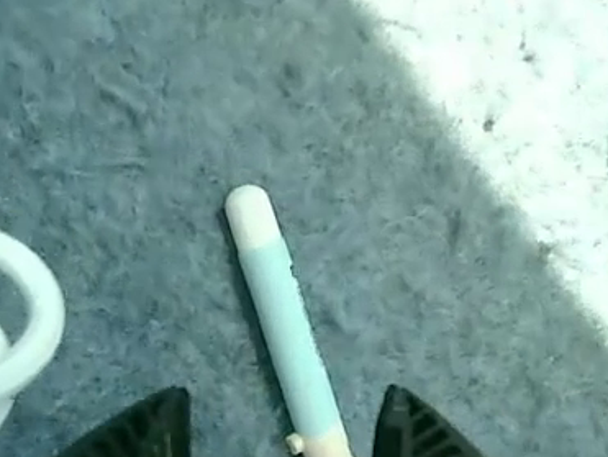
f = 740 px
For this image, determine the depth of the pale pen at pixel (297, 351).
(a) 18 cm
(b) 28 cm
(a)
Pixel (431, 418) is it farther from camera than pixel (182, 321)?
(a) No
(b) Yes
(a)
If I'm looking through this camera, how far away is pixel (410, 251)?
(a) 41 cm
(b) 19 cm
(b)
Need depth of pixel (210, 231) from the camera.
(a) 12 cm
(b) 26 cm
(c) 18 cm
(c)
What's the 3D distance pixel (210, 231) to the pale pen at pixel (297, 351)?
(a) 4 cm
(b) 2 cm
(a)
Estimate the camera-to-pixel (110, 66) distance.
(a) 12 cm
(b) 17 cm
(b)
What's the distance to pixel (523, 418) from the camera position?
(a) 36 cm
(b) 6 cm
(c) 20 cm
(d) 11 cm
(c)
